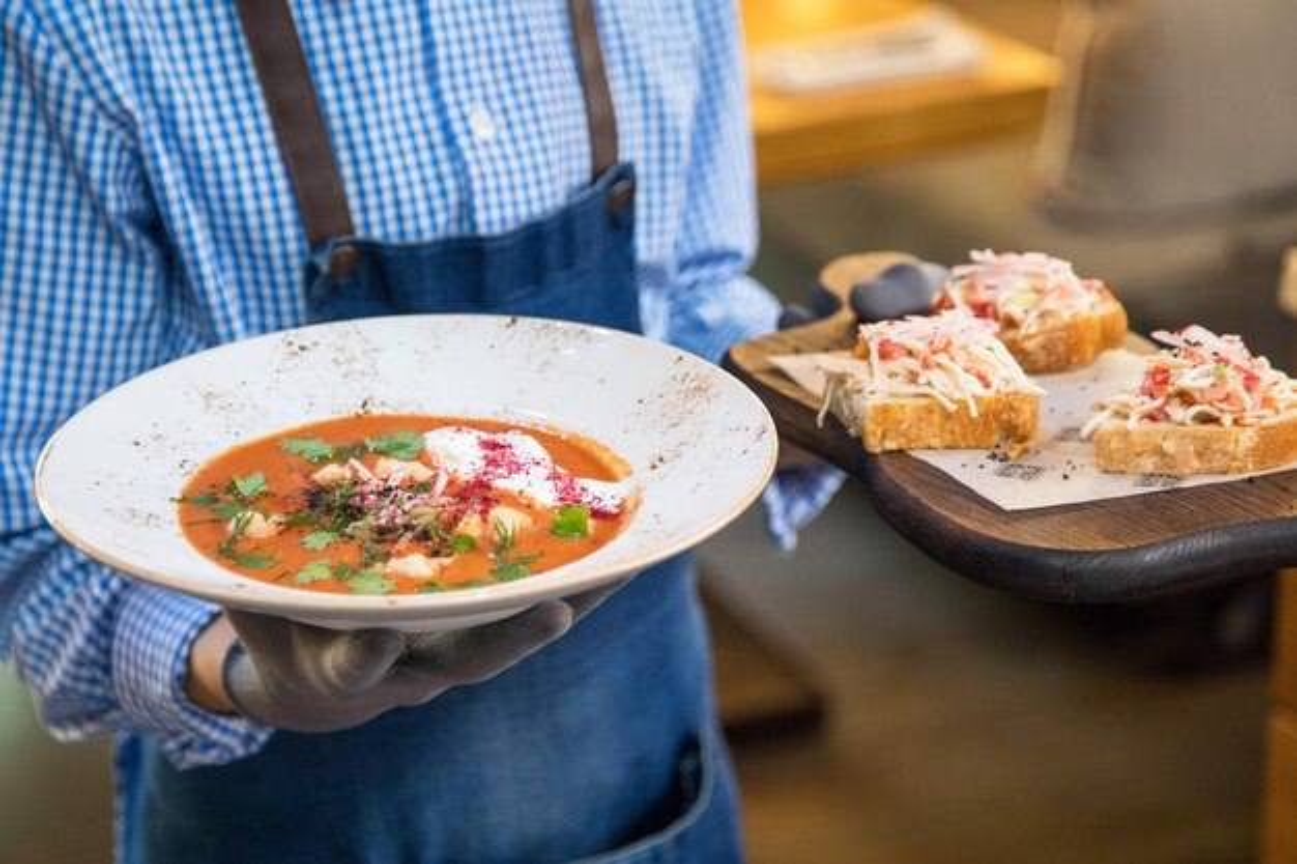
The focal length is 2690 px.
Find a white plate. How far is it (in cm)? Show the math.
Location: (415, 378)
Opposite edges: (36, 477), (769, 421)
Apparent size = sqrt((769 - 36)**2 + (477 - 421)**2) = 735 px
Physical size ~ 27.8 cm
Distance = focal length * physical size / apparent size = 2690 * 27.8 / 735 = 101.7 cm
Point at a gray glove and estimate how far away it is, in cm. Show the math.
Location: (373, 661)
Opposite edges: (228, 686), (622, 583)
Apparent size = sqrt((622 - 228)**2 + (686 - 583)**2) = 407 px
Physical size ~ 15.1 cm
Distance = focal length * physical size / apparent size = 2690 * 15.1 / 407 = 99.8 cm
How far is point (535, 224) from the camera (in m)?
1.163
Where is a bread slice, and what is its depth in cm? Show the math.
Location: (935, 419)
Opposite edges: (827, 407), (1039, 425)
Apparent size = sqrt((1039 - 827)**2 + (425 - 407)**2) = 213 px
Physical size ~ 8.5 cm
Distance = focal length * physical size / apparent size = 2690 * 8.5 / 213 = 107.3 cm
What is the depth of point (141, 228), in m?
1.130
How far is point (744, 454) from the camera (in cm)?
96.2
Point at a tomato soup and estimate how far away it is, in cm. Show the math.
Location: (407, 502)
Opposite edges: (179, 510), (635, 494)
Apparent size = sqrt((635 - 179)**2 + (510 - 494)**2) = 456 px
Physical size ~ 16.6 cm
Distance = focal length * physical size / apparent size = 2690 * 16.6 / 456 = 97.9 cm
